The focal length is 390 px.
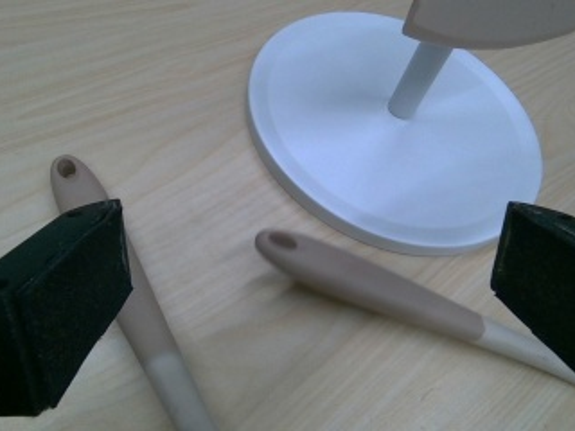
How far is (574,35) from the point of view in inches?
15.86

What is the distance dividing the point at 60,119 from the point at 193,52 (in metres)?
0.102

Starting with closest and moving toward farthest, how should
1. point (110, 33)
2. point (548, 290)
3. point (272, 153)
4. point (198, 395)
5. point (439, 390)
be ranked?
point (548, 290) < point (198, 395) < point (439, 390) < point (272, 153) < point (110, 33)

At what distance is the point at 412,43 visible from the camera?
311mm

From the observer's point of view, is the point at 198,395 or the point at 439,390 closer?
the point at 198,395

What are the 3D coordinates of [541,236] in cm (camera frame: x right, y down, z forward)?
(5.3, 0.4, 8.2)

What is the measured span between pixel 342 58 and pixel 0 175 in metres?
0.227

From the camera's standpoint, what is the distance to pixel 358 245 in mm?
222

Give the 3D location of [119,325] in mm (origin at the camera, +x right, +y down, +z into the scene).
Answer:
(-72, 47, 165)

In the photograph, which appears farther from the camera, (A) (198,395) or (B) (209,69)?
(B) (209,69)

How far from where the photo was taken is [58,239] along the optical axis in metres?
0.073

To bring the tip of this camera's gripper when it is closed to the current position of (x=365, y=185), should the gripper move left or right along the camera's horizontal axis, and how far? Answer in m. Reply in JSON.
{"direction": "right", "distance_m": 0.037}

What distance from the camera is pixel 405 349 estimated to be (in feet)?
0.648

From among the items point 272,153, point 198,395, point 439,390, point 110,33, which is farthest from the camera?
point 110,33

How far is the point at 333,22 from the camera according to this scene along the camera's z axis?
0.991ft

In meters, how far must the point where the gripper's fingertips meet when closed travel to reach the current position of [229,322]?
0.094

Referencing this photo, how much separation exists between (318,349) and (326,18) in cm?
24.7

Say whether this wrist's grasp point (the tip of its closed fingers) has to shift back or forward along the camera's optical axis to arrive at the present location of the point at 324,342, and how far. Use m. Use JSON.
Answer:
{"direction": "forward", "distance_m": 0.078}

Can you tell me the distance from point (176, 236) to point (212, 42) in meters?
0.160

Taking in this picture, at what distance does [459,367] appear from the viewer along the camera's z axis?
0.199 meters

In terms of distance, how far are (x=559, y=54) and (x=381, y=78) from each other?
0.743 feet

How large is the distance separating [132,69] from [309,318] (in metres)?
0.196

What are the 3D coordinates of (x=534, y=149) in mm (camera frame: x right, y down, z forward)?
(177, -47, 279)

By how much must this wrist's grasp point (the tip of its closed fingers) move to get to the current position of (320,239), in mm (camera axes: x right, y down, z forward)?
(9, 7, 106)

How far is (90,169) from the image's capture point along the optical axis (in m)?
0.211

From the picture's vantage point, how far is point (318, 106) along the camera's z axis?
10.00 inches

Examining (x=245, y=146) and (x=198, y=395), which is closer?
(x=198, y=395)
